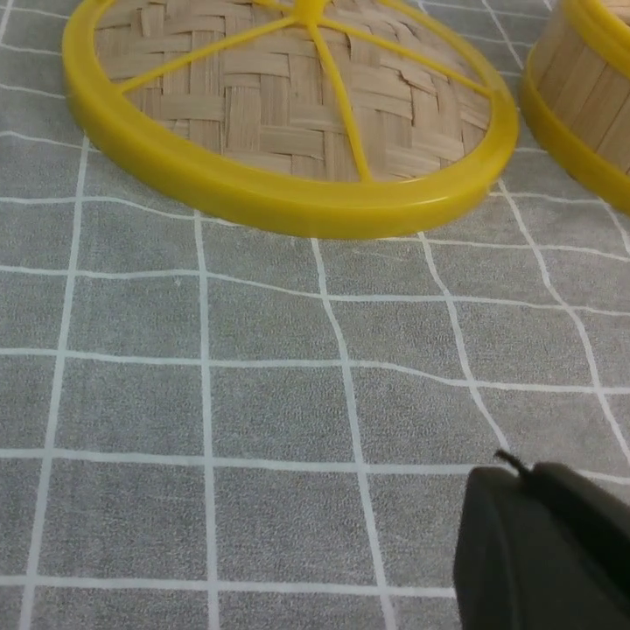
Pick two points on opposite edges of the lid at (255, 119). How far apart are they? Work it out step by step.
Physical size ≈ 20.9 cm
Opposite edges: (76, 119), (518, 119)
Size in the image = 518 - 76 = 442 px
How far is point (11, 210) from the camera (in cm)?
30.2
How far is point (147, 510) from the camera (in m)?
0.222
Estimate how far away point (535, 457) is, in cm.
25.8
